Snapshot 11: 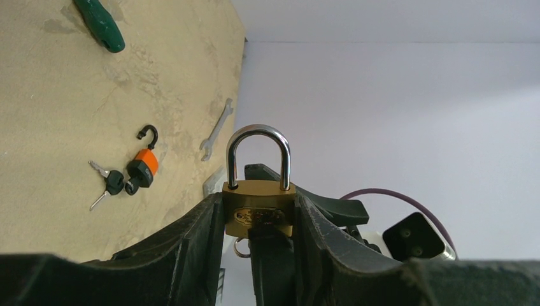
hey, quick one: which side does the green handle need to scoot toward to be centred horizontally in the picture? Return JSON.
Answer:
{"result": "right"}
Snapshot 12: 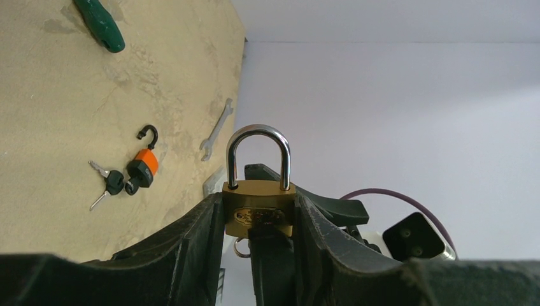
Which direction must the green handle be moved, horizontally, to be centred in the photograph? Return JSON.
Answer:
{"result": "right"}
